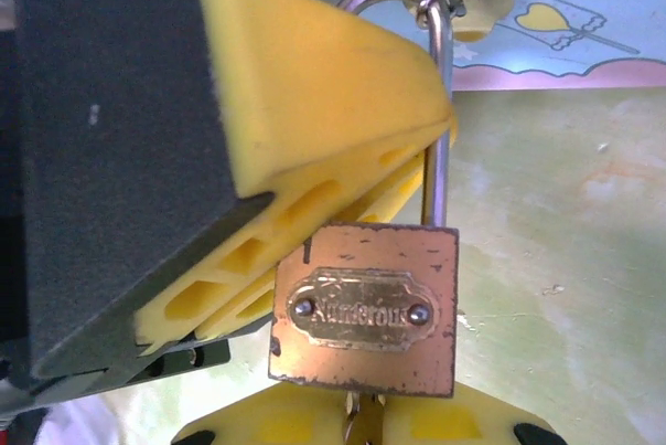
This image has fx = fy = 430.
Camera-to-small key at (364, 437) range? Round it. Reply in plain English. 8 cm, roughly.
from the fingertips, is the brass padlock at (364, 310) under 7.6 cm away Yes
